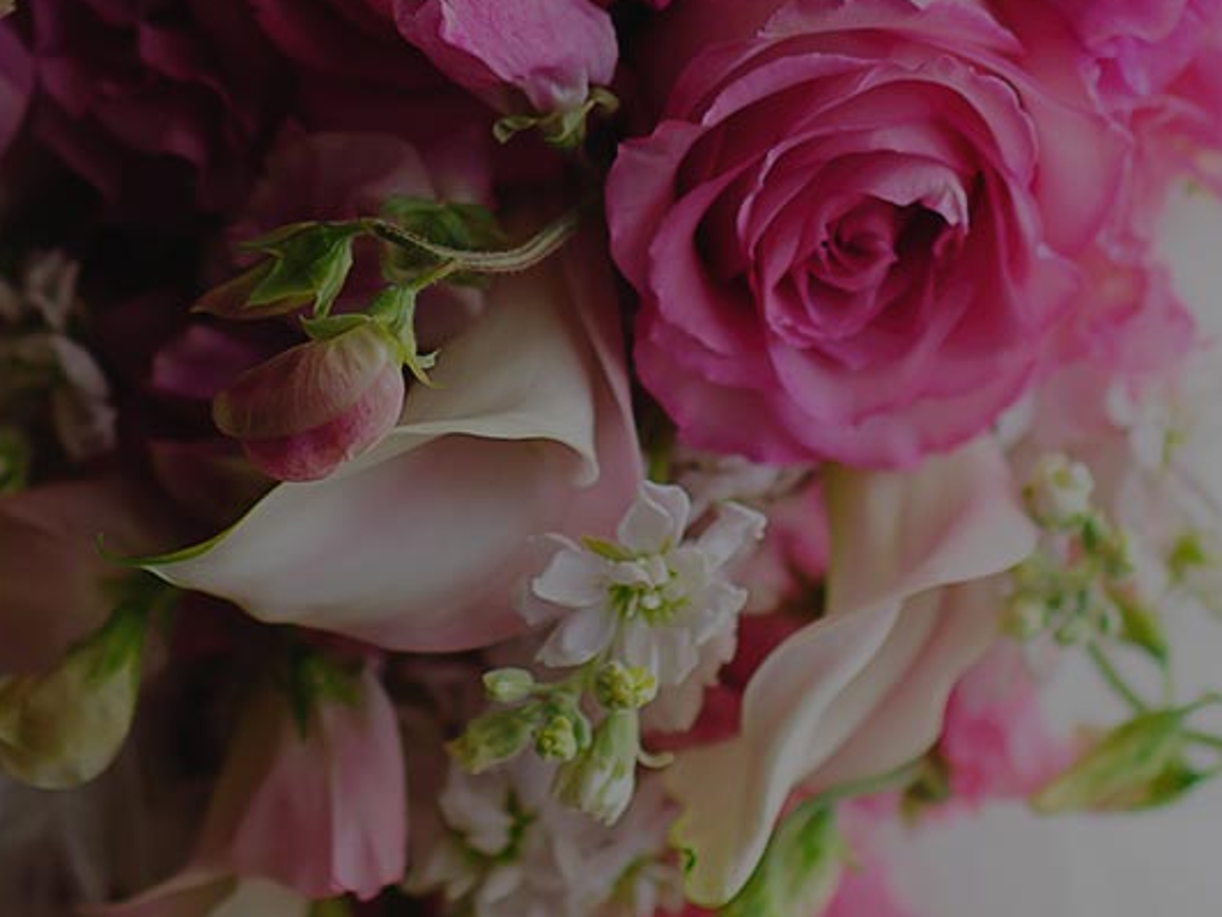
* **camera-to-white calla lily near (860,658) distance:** 46.1 cm
